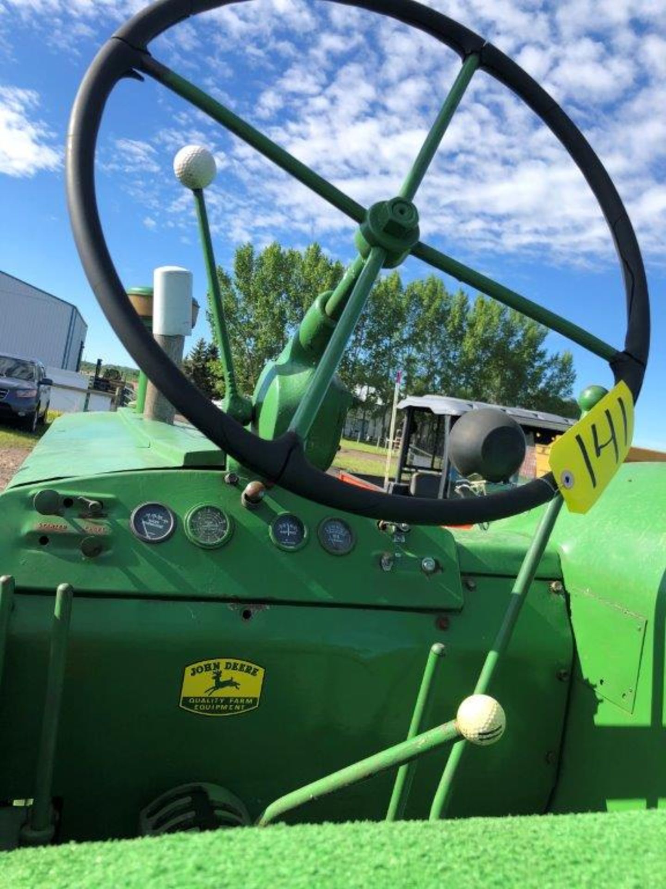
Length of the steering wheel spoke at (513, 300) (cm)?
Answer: approximately 19.5 cm
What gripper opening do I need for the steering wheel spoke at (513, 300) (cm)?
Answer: approximately 1.4 cm
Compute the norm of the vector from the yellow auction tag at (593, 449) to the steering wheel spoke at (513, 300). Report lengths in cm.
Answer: approximately 14.7 cm
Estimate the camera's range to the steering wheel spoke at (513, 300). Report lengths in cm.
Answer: approximately 82.9 cm
